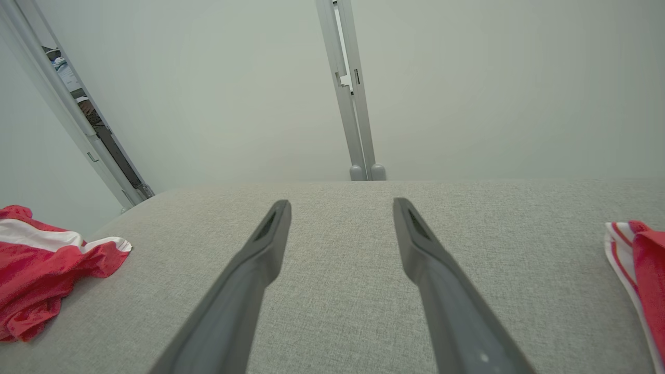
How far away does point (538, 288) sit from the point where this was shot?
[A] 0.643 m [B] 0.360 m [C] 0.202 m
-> C
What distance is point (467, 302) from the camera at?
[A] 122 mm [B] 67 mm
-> B
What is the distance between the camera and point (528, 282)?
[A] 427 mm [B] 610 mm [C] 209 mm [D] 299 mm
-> C
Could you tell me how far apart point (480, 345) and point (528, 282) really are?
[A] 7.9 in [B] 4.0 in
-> A
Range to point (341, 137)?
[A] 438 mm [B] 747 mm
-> B
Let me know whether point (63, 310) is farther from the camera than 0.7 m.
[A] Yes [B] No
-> B
